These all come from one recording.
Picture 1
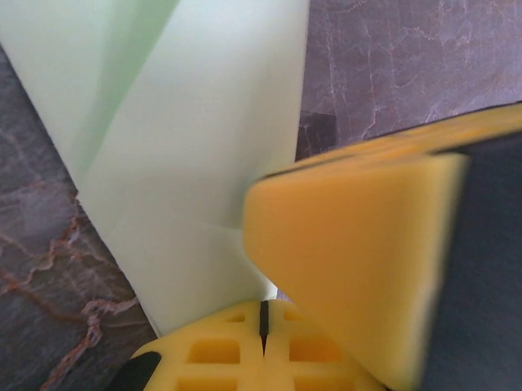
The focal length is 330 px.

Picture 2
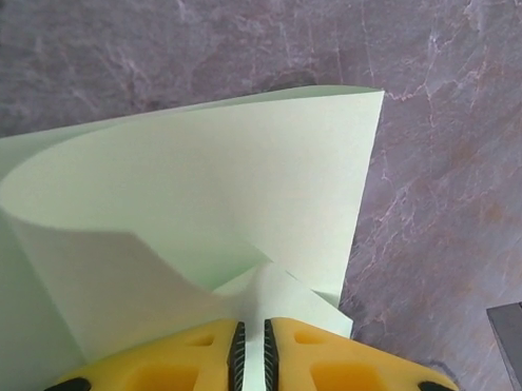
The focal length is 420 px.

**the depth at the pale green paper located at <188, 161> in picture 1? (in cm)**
7.2 cm

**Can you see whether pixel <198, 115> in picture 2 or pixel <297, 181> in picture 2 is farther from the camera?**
Pixel <297, 181> in picture 2

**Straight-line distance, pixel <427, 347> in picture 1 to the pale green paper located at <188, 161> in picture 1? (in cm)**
5.5 cm

